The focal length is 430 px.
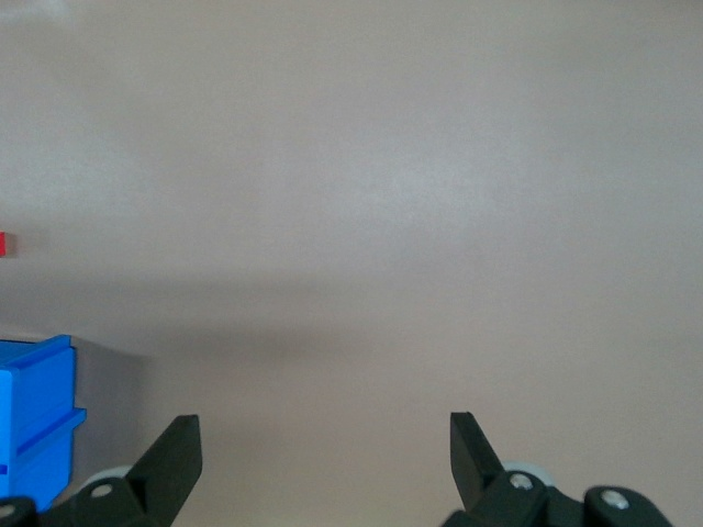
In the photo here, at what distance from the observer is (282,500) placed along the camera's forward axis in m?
0.677

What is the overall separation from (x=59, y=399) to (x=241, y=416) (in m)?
0.261

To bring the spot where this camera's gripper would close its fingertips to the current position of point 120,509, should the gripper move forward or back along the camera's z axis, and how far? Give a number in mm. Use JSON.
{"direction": "back", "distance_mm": 67}

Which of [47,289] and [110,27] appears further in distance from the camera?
[47,289]

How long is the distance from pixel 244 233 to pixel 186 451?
51.7 cm

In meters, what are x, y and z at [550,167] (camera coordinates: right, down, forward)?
(0.287, -0.143, 0.618)

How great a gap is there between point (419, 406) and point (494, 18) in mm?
582

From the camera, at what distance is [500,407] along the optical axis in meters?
0.658

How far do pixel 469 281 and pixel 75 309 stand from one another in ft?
1.971

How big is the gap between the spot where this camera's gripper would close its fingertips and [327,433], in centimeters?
54.1

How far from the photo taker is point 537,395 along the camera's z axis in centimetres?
65.6

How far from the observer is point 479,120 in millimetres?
611

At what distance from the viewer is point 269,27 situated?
0.599 metres

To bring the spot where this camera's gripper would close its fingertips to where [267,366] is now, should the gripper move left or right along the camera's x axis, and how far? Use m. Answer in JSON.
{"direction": "left", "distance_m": 0.123}

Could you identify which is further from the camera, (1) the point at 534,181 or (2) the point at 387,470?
(2) the point at 387,470

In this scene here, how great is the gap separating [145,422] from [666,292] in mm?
827

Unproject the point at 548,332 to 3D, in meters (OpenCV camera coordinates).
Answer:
(0.296, 0.102, 0.645)

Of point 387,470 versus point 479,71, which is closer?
point 479,71

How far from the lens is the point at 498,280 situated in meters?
0.637

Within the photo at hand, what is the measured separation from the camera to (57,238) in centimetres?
63.3

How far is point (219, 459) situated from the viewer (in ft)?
2.197

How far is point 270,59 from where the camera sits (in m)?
0.604

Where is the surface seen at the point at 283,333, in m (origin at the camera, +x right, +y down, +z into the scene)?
(-0.107, 0.103, 0.647)

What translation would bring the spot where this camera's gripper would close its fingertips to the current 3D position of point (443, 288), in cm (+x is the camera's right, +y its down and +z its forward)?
(14.4, -2.5, 47.5)

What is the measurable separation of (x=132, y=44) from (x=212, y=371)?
1.619 feet
